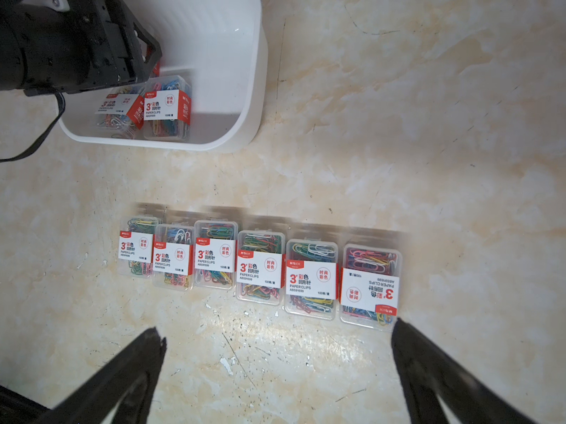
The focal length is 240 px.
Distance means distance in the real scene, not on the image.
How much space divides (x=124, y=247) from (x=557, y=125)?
0.459 metres

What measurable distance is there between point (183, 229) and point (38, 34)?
0.629 feet

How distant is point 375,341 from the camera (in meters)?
0.246

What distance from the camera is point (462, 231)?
0.747 feet

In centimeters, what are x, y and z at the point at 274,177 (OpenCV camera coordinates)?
(-1.1, -3.8, 27.3)

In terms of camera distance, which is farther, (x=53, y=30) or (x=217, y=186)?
(x=217, y=186)

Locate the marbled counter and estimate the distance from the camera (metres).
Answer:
[461, 147], 0.229 metres

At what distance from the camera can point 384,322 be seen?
0.732 ft

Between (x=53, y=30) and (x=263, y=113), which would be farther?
(x=263, y=113)

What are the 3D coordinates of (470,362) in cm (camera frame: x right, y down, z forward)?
(17.2, 12.9, 22.5)

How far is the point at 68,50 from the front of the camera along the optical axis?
0.624 ft

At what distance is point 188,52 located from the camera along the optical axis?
0.301 metres

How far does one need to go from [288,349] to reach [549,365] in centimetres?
23.0

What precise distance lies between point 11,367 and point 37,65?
46.5 cm

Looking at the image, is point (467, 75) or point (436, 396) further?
point (467, 75)

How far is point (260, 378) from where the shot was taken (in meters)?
0.276

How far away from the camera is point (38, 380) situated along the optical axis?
361 mm

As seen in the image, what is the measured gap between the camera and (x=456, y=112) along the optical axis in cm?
23.0
